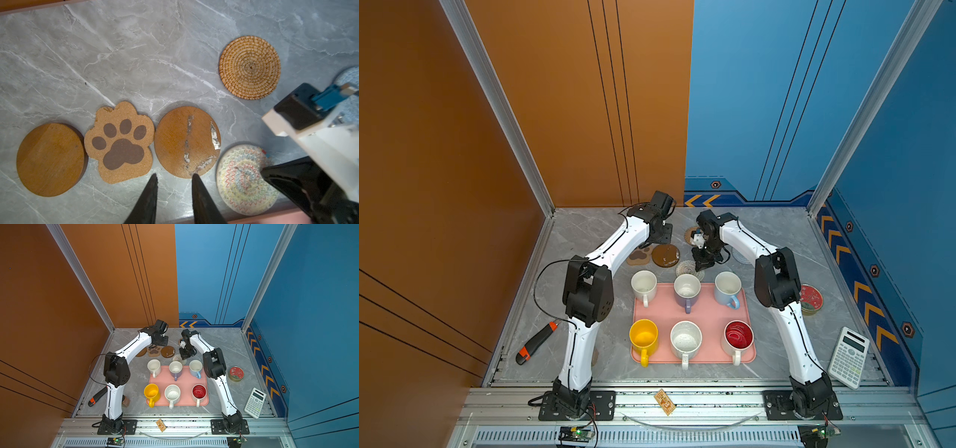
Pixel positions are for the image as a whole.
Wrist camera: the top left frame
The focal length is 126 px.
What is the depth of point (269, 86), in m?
0.218
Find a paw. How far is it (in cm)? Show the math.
Pixel: (120, 143)
Edge pixels: (86, 151), (154, 132)
Apparent size = √((154 - 86)² + (151 - 132)²) = 71 px
Actual size ≈ 11.5 cm
Depth = focal length × actual size / apparent size = 126 × 11.5 / 71 = 20.4 cm
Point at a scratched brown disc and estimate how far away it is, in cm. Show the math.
Pixel: (180, 139)
Edge pixels: (155, 150), (220, 133)
Apparent size = √((220 - 155)² + (150 - 133)²) = 67 px
Actual size ≈ 10.9 cm
Depth = focal length × actual size / apparent size = 126 × 10.9 / 67 = 20.5 cm
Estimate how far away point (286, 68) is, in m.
0.226
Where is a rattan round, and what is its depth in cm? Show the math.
Pixel: (249, 68)
Edge pixels: (248, 99), (251, 35)
Apparent size = √((251 - 248)² + (99 - 35)²) = 64 px
Actual size ≈ 10.8 cm
Depth = focal length × actual size / apparent size = 126 × 10.8 / 64 = 21.3 cm
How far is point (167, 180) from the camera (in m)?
0.213
